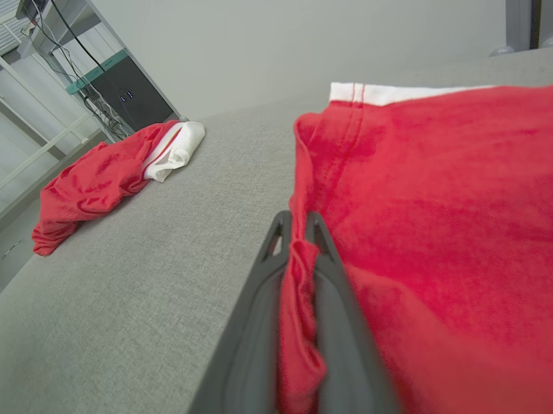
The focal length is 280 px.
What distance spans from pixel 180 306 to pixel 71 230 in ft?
0.94

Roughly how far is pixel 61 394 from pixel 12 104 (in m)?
3.03

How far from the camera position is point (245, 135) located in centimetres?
33.5

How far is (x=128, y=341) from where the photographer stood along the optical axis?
193 mm

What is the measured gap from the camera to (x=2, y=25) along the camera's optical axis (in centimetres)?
207.1

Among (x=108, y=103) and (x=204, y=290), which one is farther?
(x=108, y=103)

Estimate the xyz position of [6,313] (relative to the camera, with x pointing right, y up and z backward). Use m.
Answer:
(-0.309, -0.123, -0.335)

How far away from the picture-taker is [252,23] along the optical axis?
2.075 feet

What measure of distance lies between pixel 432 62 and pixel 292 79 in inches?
12.54

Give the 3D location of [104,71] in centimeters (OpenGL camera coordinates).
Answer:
(-101.7, 80.9, -172.1)

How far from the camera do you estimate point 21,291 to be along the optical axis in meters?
0.35

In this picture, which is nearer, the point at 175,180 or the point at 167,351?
the point at 167,351

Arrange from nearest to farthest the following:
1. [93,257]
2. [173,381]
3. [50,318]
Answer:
[173,381] < [50,318] < [93,257]

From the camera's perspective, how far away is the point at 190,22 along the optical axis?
2.348 feet

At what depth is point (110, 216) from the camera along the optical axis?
14.14 inches

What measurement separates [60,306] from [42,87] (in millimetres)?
3016

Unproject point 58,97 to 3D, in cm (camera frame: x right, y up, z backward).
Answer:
(-190.5, 96.2, -255.6)

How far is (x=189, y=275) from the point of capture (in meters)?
0.20

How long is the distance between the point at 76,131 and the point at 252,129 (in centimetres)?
306.9

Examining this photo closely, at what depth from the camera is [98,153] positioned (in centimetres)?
39.4

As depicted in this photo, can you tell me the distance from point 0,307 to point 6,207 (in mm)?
2826

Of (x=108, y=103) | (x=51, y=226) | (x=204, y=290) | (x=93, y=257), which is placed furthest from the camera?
(x=108, y=103)

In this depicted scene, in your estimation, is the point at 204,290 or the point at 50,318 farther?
the point at 50,318
